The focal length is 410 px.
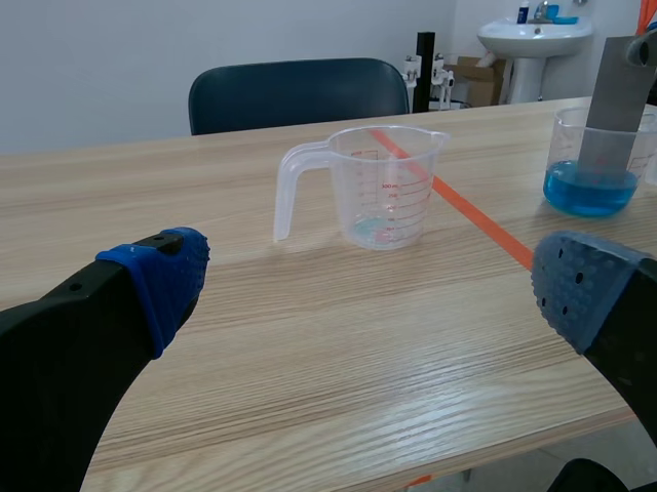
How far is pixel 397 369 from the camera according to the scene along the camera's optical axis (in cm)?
23.8

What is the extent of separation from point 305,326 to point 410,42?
2165mm

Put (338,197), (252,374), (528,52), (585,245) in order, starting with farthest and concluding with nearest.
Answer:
(528,52)
(338,197)
(252,374)
(585,245)

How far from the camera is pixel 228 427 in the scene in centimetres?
20.8

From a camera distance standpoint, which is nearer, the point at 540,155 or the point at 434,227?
the point at 434,227

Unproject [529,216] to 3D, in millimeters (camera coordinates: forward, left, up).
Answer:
(392, -192, 36)

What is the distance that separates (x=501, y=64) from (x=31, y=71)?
2380mm

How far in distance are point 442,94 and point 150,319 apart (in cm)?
234.4

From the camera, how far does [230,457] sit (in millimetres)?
195

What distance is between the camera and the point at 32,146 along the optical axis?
1.525 metres

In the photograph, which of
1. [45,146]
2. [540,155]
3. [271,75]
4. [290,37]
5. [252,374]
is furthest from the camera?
[290,37]

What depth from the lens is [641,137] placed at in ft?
1.083

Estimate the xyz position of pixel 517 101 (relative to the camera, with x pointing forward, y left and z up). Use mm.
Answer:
(2390, -1108, 905)

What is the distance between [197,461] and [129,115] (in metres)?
1.745

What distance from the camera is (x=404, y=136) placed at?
35.4 cm

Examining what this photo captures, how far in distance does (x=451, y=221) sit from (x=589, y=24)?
247.6cm

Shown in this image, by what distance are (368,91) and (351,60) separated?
0.068 meters

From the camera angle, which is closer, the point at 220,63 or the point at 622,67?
the point at 622,67

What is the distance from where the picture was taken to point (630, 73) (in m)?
0.335

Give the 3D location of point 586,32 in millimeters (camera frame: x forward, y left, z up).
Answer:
(2103, -1340, 1167)

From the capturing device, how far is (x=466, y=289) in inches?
11.81

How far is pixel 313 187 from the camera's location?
466mm

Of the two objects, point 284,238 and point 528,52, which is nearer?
point 284,238
